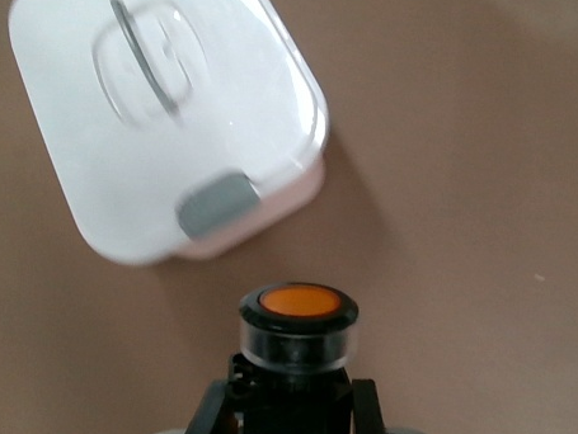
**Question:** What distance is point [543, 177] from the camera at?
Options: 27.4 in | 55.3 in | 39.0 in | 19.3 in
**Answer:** 19.3 in

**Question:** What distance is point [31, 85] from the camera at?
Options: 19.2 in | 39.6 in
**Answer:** 19.2 in

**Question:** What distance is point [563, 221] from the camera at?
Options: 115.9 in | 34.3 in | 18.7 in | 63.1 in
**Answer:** 18.7 in

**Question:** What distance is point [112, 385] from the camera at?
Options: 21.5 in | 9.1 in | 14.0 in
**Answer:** 21.5 in

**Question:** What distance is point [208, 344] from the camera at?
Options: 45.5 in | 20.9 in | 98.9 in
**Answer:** 20.9 in

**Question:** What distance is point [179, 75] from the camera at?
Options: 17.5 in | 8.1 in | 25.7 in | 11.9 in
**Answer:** 17.5 in

